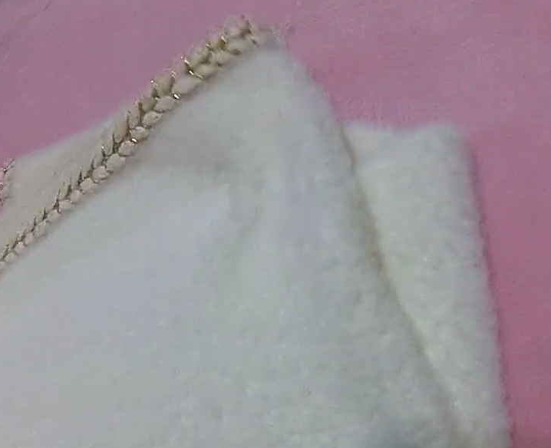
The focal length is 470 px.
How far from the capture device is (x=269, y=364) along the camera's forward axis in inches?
5.53

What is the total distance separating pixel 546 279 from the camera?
11.7cm

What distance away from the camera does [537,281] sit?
0.386 ft

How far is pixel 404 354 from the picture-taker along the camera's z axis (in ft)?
0.410

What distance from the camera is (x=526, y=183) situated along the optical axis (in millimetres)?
133

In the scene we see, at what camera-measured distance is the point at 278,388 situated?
0.137 m

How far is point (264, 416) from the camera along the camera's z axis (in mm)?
135
